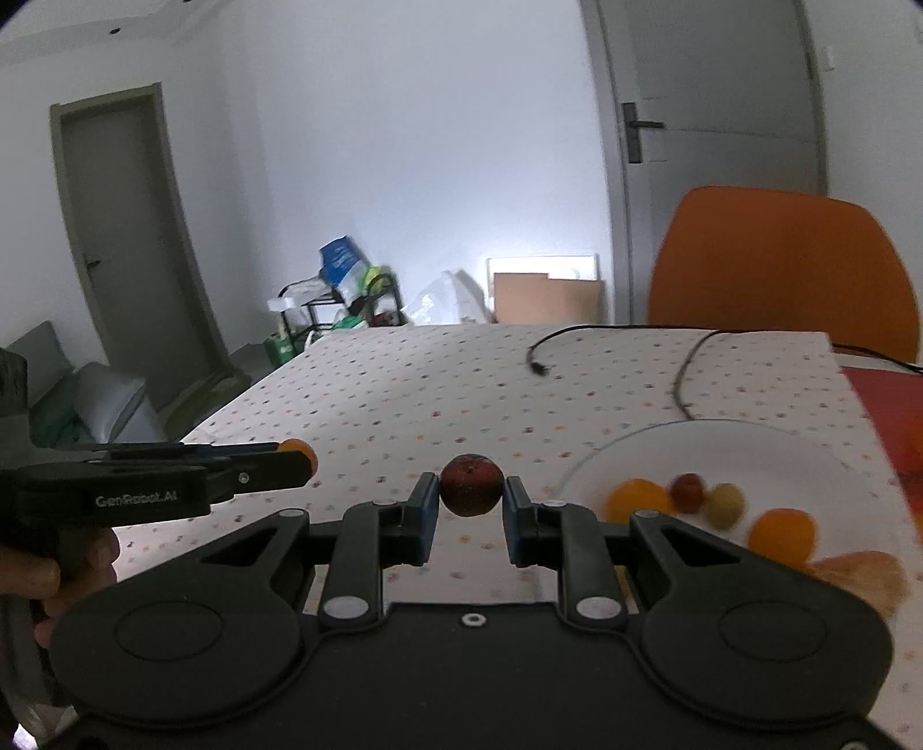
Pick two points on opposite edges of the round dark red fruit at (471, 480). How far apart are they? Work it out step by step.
Actual size ≈ 1.9 cm
Edge pixels: (471, 454), (471, 516)
Apparent size = 516 - 454 = 62 px
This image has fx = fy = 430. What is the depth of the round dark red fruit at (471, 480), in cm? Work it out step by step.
Distance from the camera = focal length · actual size / apparent size = 430 · 1.9 / 62 = 13.2 cm
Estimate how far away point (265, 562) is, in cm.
6.5
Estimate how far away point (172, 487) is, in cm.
12.7
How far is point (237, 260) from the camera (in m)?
2.34
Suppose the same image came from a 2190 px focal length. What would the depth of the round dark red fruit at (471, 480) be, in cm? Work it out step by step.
Distance from the camera = focal length · actual size / apparent size = 2190 · 1.9 / 62 = 67.1 cm
